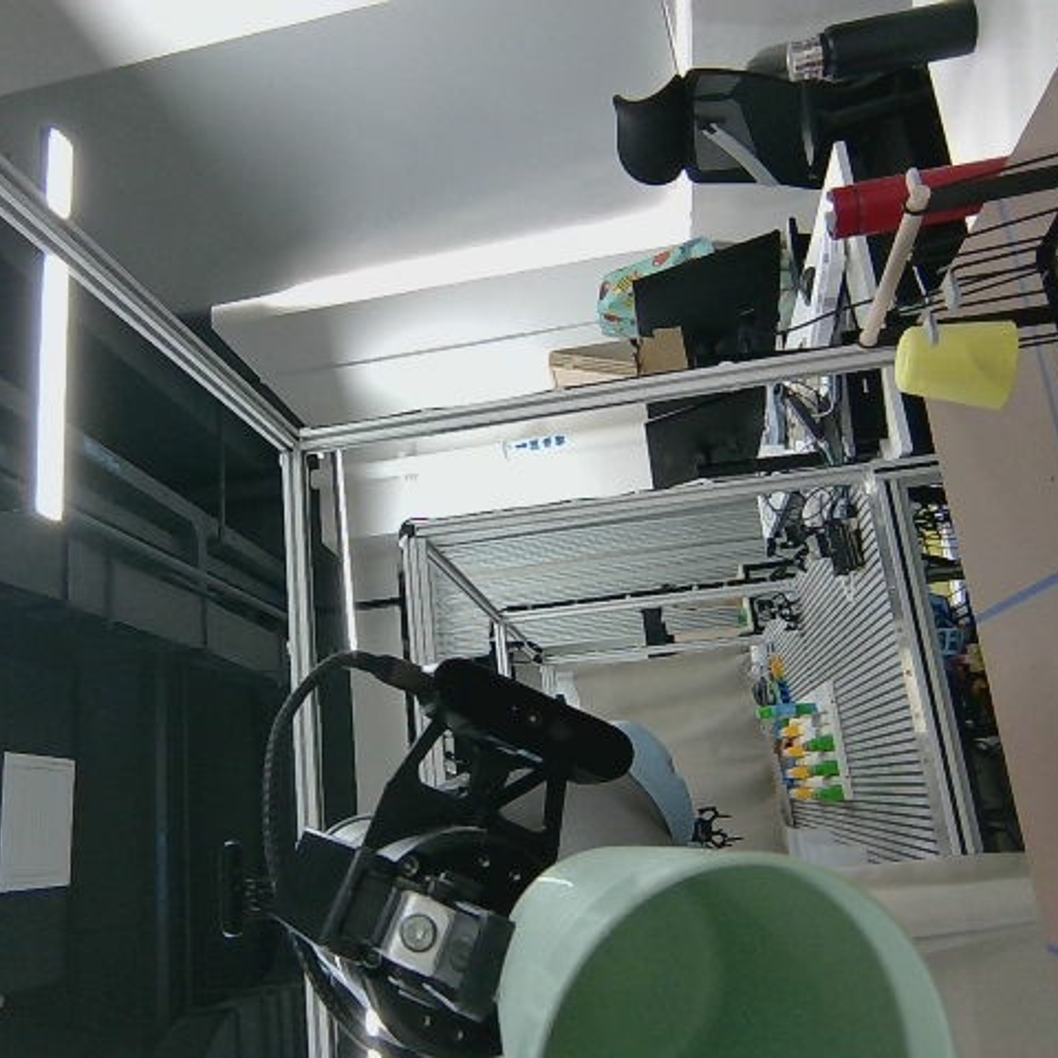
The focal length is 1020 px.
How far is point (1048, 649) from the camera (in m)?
1.09
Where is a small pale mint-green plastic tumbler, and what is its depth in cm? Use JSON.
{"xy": [741, 979], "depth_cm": 28.3}
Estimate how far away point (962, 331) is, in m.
0.85
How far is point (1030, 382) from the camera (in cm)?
103.0
